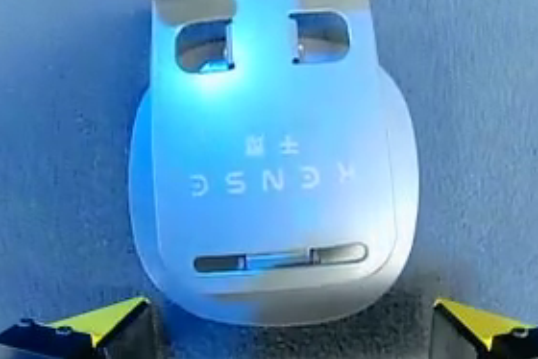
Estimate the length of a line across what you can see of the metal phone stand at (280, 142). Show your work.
Real size: about 8.3 cm
Endpoints: (129, 152), (413, 135)
Size in the image = sqrt((413 - 129)^2 + (152 - 135)^2) = 285 px
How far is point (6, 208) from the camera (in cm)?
11.0
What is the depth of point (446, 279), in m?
0.11
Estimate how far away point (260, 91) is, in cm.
9.7
